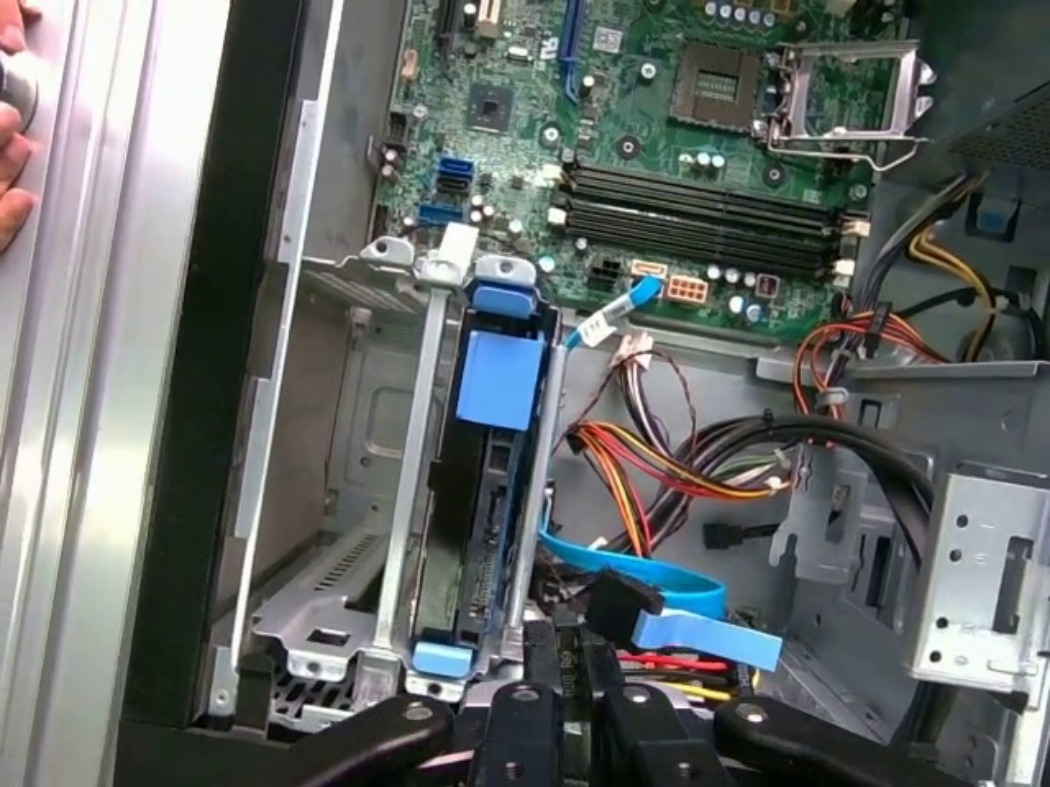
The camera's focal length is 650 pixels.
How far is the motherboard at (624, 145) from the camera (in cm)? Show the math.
Real span ≈ 24.1 cm
Endpoints: (391, 118), (872, 175)
Span in pixels = sqrt((872 - 391)^2 + (175 - 118)^2) = 484 px
Distance from the camera = focal length * real span / span in pixels = 650 * 24.1 / 484 = 32.4 cm
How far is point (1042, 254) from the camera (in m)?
0.337
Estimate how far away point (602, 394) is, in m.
0.337
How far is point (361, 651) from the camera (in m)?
0.192
